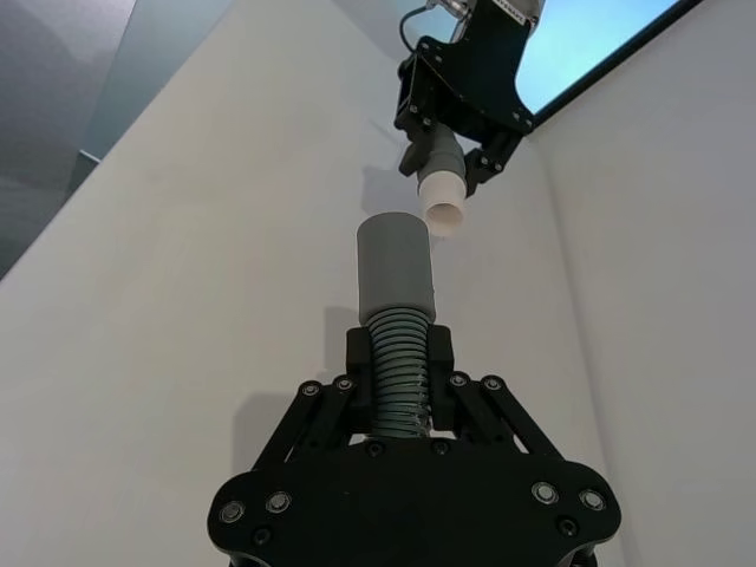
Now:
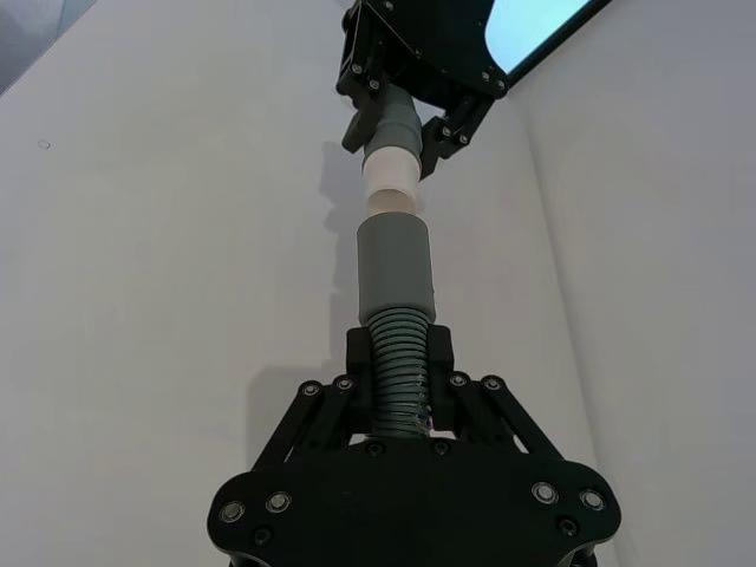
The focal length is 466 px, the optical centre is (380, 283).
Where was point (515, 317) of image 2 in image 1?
[536, 342]
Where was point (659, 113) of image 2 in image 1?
[674, 158]
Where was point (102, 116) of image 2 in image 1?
[193, 147]
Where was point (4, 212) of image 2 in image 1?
[124, 225]
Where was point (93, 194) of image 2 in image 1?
[189, 213]
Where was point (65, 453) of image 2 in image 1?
[175, 428]
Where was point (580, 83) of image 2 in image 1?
[599, 126]
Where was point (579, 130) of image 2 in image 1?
[597, 170]
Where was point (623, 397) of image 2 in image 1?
[637, 423]
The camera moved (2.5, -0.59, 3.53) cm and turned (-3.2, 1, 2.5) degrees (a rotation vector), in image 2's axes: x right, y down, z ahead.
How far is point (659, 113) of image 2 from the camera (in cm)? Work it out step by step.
Same point in image 1: (674, 158)
Lens distortion: small
With the camera's turn undone = (674, 158) rotated by (3.2, -1, -2.5) degrees = (661, 118)
Parallax in y = 118 - 113 = 5 px, too small to triangulate
Estimated depth ≈ 54.6 cm
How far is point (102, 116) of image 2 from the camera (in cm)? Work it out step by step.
Same point in image 1: (193, 147)
Lens distortion: small
With the camera's turn undone = (193, 147) rotated by (3.2, -1, -2.5) degrees = (174, 126)
Parallax in x = 174 - 102 = 72 px
Pixels from centre = 174 - 380 = -206 px
Depth = (focal length × move right - pixels from centre × move ahead) / parallax = (466 × 2.5 - (-206) × 3.53) / 72 = (1165 - (-727.18)) / 72 = 1892.18 / 72 = 26.3 cm
